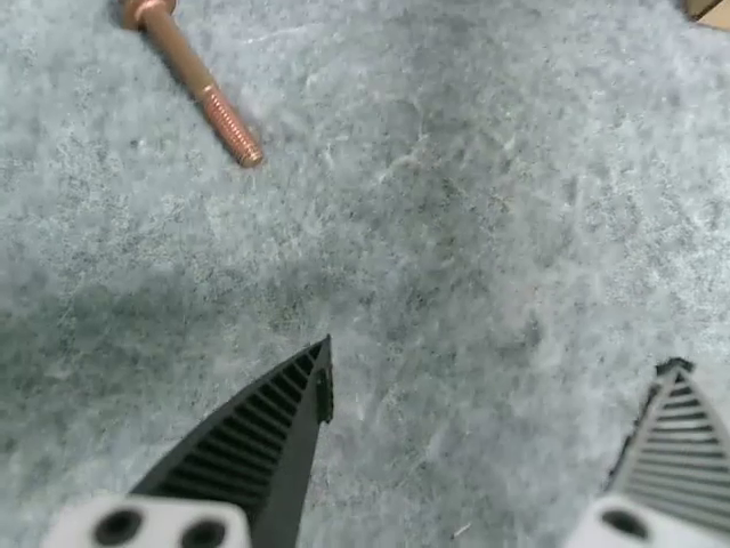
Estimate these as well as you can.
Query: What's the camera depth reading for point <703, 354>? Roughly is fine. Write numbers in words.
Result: twenty-two centimetres
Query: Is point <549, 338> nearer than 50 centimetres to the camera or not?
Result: yes
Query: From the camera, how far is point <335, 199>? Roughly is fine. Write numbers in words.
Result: twenty centimetres
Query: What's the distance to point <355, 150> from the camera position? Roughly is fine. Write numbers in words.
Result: twenty centimetres
